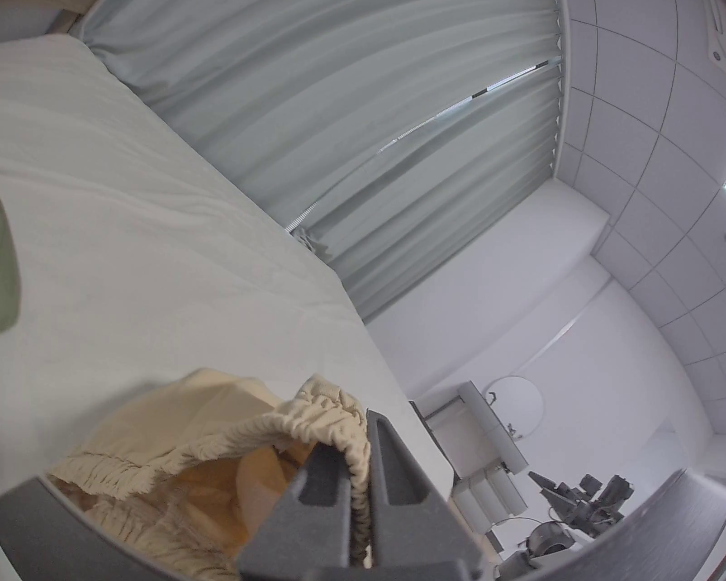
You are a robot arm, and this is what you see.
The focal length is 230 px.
What is the distance between the camera and point (422, 350)?
=> About 2.14 meters
What is the distance between the camera and point (447, 222)?
=> About 1.84 meters
What is the distance between the camera and point (341, 361)?
=> About 0.73 meters
What is the distance between the camera and point (429, 249)?
=> About 1.98 meters
What is the distance between the camera and point (218, 200)?
=> About 0.69 meters
What is the distance between the camera and point (436, 83)?
=> About 0.98 meters
How far does the camera sit from point (548, 275)?
=> About 1.88 meters
